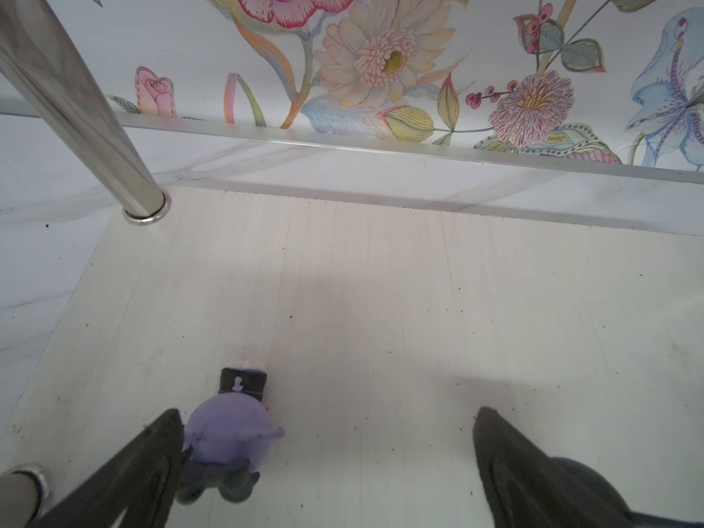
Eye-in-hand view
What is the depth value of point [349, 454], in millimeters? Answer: 150 millimeters
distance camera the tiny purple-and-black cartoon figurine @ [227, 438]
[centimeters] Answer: 11.4 centimeters
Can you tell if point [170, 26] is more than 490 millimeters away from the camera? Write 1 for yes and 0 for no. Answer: 0
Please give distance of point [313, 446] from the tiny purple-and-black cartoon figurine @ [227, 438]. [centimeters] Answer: 5.1 centimeters
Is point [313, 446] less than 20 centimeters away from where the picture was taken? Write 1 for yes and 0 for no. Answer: 1
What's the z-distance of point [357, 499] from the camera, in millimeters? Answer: 143 millimeters
